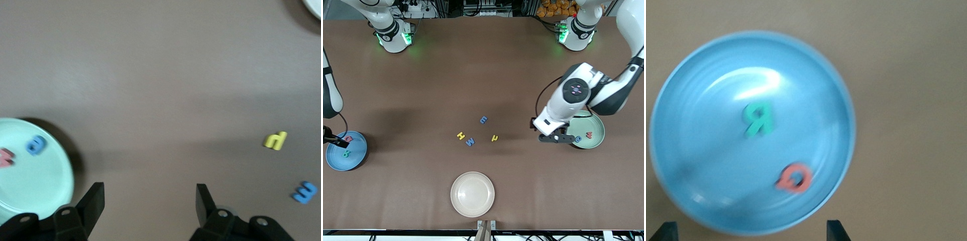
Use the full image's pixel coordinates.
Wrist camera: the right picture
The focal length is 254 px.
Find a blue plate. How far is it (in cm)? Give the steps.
Pixel: (690, 99)
Opposite edges: (668, 194), (836, 72)
Apparent size = √((836 - 668)² + (194 - 72)²) = 208 px
Physical size ≈ 19.7 cm
Depth = focal length · physical size / apparent size = 254 · 19.7 / 208 = 24.1 cm
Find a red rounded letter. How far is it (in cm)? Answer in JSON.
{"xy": [794, 177], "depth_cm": 27.4}
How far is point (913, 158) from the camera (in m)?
0.301
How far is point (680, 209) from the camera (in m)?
0.268
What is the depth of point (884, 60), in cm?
27.6
